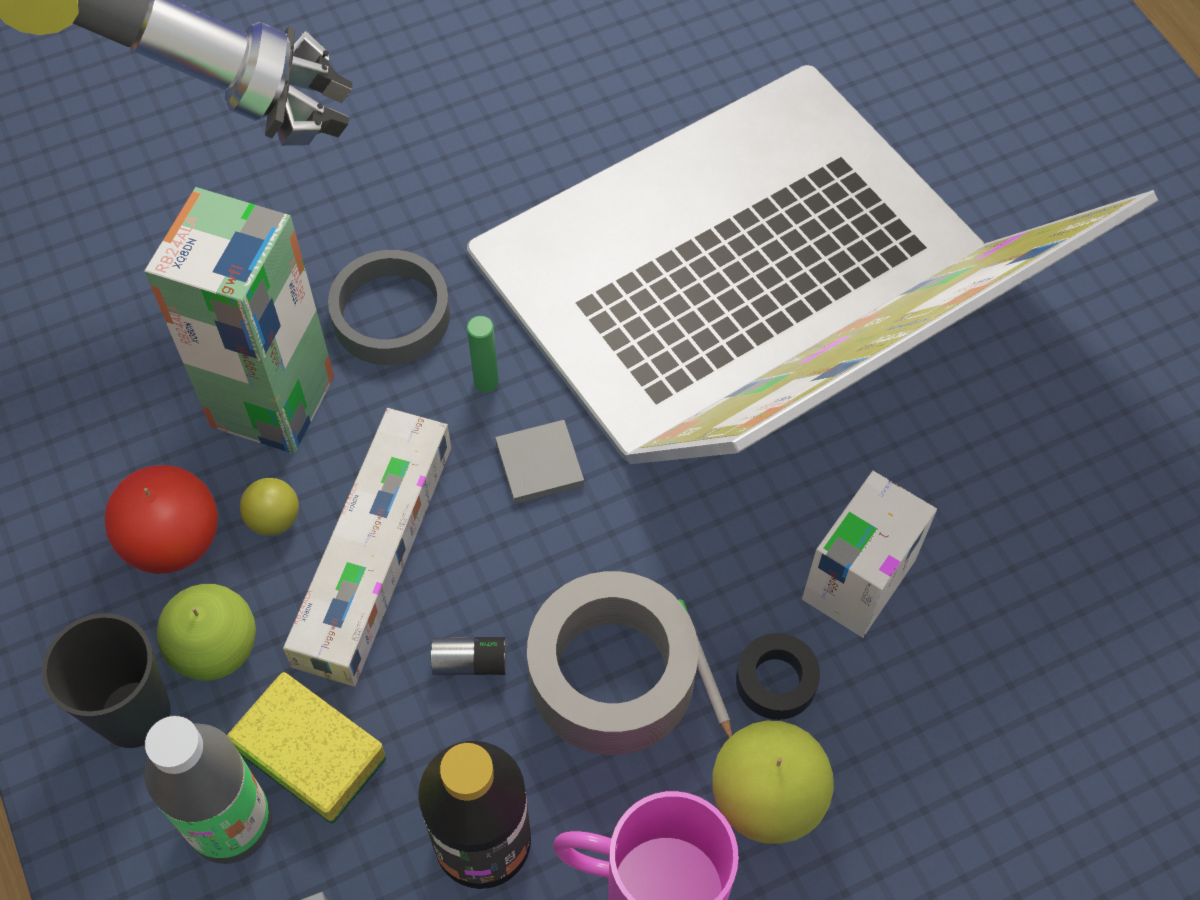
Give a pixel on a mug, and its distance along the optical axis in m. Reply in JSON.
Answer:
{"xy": [661, 851], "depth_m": 1.030}

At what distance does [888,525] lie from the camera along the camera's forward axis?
1.057m

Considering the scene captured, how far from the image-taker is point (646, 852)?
1030mm

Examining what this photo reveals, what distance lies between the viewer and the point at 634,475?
1.170m

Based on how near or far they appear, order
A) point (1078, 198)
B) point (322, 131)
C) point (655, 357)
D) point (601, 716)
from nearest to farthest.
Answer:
point (601, 716) → point (322, 131) → point (655, 357) → point (1078, 198)

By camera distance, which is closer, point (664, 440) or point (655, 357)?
point (664, 440)

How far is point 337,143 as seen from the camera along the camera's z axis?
1.321m

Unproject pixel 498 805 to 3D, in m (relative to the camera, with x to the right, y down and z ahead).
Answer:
(-0.060, 0.208, 0.923)

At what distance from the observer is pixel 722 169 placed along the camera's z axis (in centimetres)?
129.5

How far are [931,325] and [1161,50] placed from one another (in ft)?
1.769

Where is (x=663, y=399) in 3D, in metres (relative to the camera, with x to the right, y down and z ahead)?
(0.048, -0.038, 1.187)

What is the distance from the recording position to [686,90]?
1351mm

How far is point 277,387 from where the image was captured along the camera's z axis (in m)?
1.103

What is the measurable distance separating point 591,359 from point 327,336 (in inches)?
8.20

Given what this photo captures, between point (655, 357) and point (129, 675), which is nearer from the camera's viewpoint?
point (129, 675)

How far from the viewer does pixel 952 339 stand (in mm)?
1229

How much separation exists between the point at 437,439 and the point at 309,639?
174 mm

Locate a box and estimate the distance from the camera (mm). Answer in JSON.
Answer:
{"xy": [867, 553], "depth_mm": 1046}

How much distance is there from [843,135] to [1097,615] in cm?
45.3
